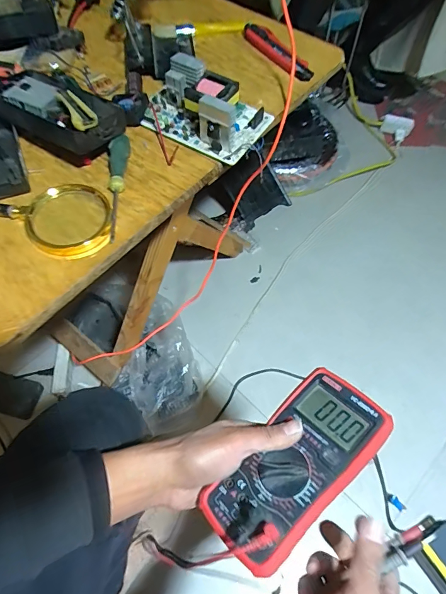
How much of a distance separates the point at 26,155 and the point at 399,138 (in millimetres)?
1207

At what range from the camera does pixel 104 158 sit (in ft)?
1.604

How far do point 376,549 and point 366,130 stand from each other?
4.420 ft

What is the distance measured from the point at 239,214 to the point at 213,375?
437 mm

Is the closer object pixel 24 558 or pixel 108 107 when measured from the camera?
pixel 24 558

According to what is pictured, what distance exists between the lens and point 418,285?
1045 millimetres

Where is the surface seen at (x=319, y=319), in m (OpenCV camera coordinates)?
(0.244, 0.058, 1.000)

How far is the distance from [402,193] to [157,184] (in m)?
0.944

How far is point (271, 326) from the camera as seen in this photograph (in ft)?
3.217

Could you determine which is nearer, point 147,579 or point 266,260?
point 147,579

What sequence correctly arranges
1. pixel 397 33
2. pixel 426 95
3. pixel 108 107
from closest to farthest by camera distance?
pixel 108 107, pixel 397 33, pixel 426 95

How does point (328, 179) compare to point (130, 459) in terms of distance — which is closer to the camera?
point (130, 459)

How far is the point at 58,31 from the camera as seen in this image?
56.2cm

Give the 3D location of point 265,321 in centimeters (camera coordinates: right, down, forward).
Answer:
(10.7, 6.2, 98.7)

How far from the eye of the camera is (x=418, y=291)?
1.037 m

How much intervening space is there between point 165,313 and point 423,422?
2.032ft

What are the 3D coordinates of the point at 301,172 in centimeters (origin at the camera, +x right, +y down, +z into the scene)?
(23.3, -36.9, 117.0)

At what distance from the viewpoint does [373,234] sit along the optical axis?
1.105m

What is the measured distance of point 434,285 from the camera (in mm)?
1044

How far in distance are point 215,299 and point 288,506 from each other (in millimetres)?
705

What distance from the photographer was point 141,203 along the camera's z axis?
17.94 inches

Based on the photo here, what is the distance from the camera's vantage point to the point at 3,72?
0.528 metres

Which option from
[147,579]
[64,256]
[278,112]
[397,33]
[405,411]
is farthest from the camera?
[397,33]
